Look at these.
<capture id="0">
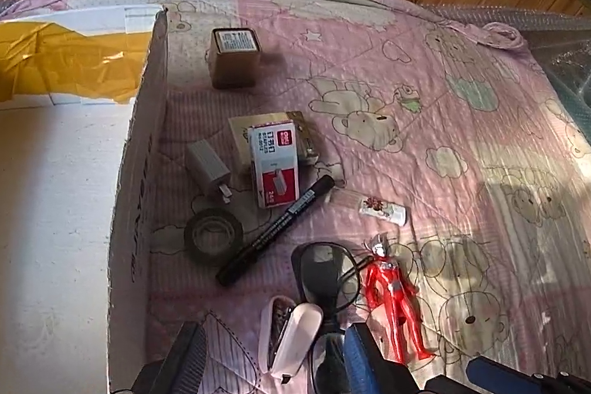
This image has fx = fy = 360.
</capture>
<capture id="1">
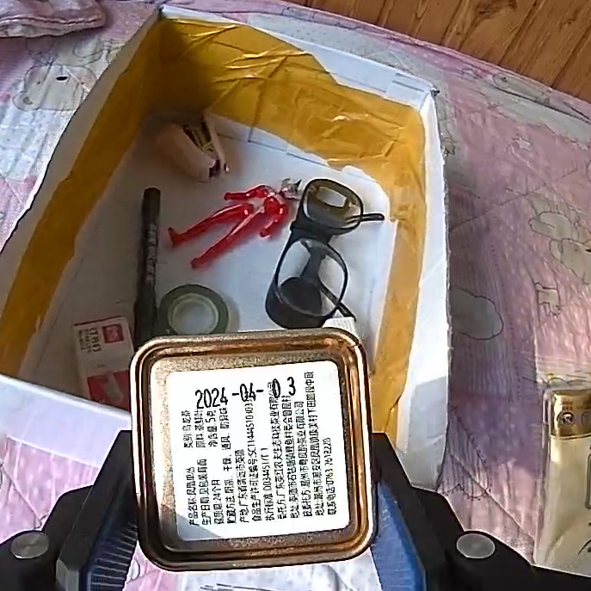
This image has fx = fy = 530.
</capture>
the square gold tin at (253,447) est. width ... 4.6 cm.
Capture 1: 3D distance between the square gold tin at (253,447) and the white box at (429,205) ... 27.0 cm.
